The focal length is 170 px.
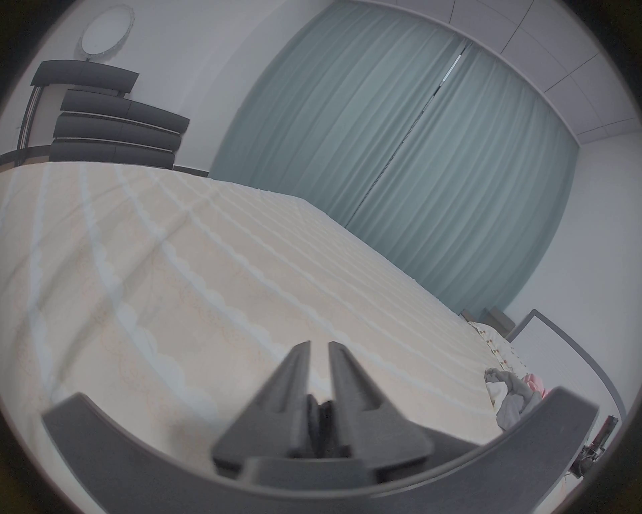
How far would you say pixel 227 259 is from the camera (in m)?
0.213

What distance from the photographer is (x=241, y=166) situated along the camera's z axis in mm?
1567

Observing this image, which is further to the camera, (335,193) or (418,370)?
(335,193)

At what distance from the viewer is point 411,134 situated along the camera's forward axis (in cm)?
107.3

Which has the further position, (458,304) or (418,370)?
(458,304)

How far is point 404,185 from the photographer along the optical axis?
1177 mm

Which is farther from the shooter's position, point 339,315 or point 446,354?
point 446,354

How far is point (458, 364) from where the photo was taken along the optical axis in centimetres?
32.9

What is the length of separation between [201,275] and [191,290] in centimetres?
2.6

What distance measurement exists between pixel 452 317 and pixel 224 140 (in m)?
2.548

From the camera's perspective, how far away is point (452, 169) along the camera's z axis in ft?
3.377

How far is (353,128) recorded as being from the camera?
3.925ft

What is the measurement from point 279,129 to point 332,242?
1436 mm

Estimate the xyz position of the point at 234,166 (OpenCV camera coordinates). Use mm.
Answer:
(-905, -960, 1599)

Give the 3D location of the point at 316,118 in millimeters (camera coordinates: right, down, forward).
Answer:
(-35, -1199, 1263)

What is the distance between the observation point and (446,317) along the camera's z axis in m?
0.696

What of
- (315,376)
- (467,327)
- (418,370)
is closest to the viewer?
(315,376)

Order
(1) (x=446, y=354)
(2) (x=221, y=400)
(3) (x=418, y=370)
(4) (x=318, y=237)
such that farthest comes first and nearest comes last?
1. (4) (x=318, y=237)
2. (1) (x=446, y=354)
3. (3) (x=418, y=370)
4. (2) (x=221, y=400)

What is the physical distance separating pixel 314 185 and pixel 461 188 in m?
1.171

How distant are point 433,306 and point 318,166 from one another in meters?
1.280

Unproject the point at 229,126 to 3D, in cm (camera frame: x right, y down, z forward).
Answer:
(-99.9, -144.1, 150.9)

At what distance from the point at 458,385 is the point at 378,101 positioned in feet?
5.753

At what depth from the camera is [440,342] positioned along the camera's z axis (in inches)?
15.33
